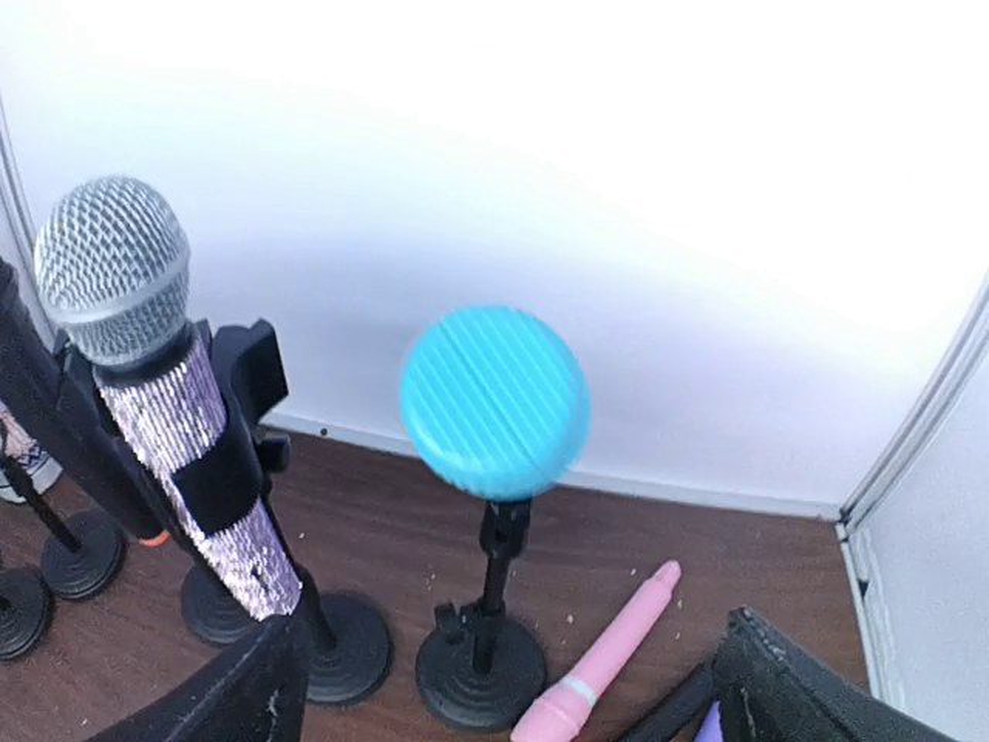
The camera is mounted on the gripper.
<question>If a cursor moved straight across the picture from left to right, would it pass the pink microphone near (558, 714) before the glitter mic near (112, 248)?</question>
<answer>no</answer>
<question>Would pushing the pink microphone away from the glitter mic near (112, 248) send it rightward in this image?</question>
<answer>yes</answer>
<question>A caption banner slides in from one edge of the photo. From which edge, top or bottom, must it come to cover the pink microphone before the black mic near (47, 390)?</question>
<answer>bottom</answer>
<question>If a sonar at the camera pinged, whose echo would come back last, the black mic near (47, 390) or the glitter mic near (112, 248)?</question>
<answer>the black mic</answer>
<question>With +z pointing forward from the camera, does the pink microphone have the greater z coordinate compared with the glitter mic near (112, 248)?</question>
<answer>yes</answer>
<question>Someone sharing the camera's viewpoint is told to glance toward the black mic near (47, 390). With 12 o'clock straight ahead, should they glance nearer 9 o'clock or 3 o'clock?</question>
<answer>9 o'clock</answer>
